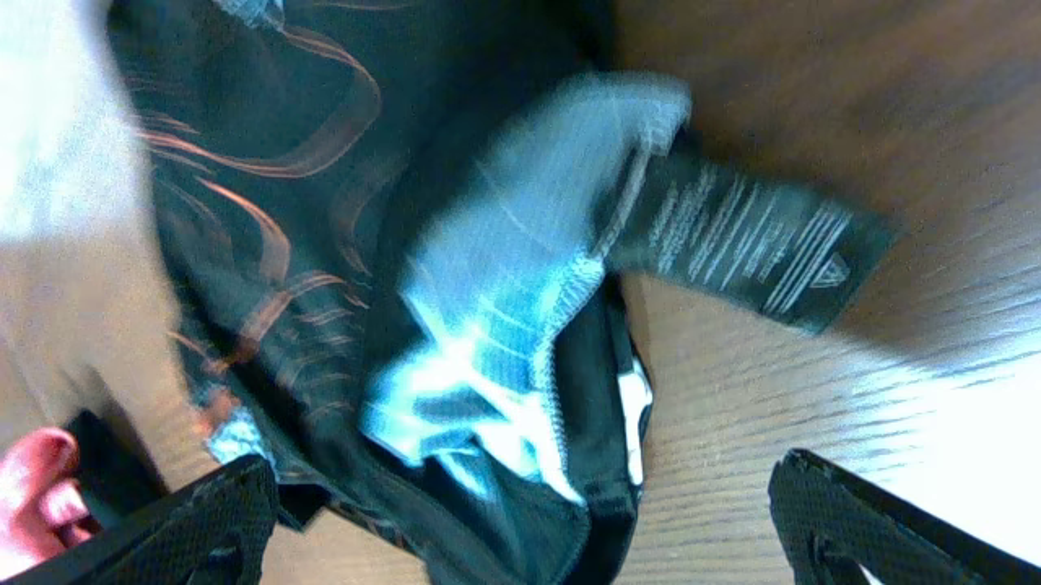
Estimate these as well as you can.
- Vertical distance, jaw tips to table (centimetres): 6
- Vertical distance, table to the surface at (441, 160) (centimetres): 3
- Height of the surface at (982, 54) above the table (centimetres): 0
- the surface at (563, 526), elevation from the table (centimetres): 2
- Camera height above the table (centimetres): 13
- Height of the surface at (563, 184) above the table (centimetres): 3
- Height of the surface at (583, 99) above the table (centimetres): 2
